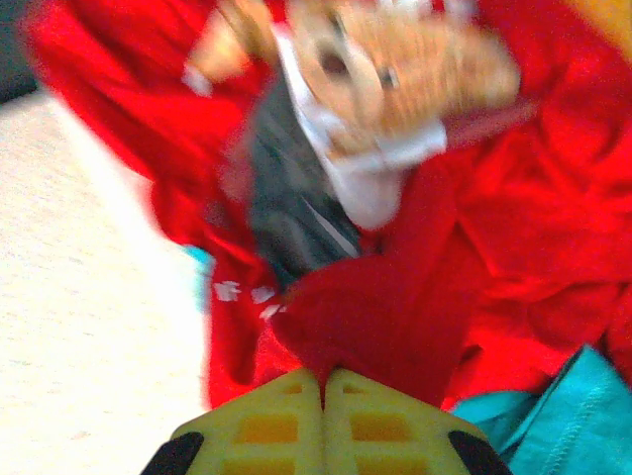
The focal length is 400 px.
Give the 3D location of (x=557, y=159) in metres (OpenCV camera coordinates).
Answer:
(0.109, -0.035, 0.176)

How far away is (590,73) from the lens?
0.18 m

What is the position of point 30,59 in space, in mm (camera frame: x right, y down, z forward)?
(-234, -146, 324)

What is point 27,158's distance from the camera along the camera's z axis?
0.34 metres

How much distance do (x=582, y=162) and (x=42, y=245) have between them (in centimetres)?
37.1

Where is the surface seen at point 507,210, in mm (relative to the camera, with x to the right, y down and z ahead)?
(90, -13, 185)

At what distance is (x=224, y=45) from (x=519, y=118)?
15.6 cm

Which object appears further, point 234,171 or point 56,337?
point 56,337

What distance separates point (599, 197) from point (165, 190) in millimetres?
205

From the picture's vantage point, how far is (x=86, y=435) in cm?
28.5

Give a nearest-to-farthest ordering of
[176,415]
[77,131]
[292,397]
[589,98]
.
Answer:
[292,397] → [589,98] → [176,415] → [77,131]

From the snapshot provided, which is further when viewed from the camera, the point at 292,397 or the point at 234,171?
the point at 234,171

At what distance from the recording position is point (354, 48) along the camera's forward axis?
207 mm

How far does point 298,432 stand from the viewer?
6.4 cm

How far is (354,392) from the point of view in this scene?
77 mm

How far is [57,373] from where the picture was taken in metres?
0.30

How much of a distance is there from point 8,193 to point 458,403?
37.6 cm

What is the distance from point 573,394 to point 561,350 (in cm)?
2.0

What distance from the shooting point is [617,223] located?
17.3 cm

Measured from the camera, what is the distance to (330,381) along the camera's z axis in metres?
0.08

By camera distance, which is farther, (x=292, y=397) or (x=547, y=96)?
(x=547, y=96)

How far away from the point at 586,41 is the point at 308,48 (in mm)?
131

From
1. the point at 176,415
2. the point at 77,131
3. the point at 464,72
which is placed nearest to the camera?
the point at 464,72
